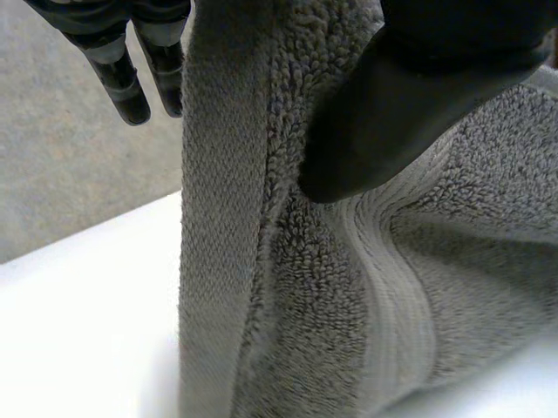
depth from camera for pixel [177, 125]
A rough figure will do. Say it as you would aloud.
=> Sixty-seven centimetres.
Which of pixel [25, 50] and pixel [18, 313] is at the front, depth-wise?
=> Pixel [18, 313].
Which one is closer to the lens, pixel [102, 212] or pixel [99, 250], in this image?
=> Pixel [99, 250].
Looking at this photo, what's the depth of pixel [147, 347]? A rough figure will do. Say it as you would aloud.
=> Thirty centimetres.
the depth at pixel [102, 261]? A rough figure will do. Say it as you would aloud.
=> Forty-nine centimetres.
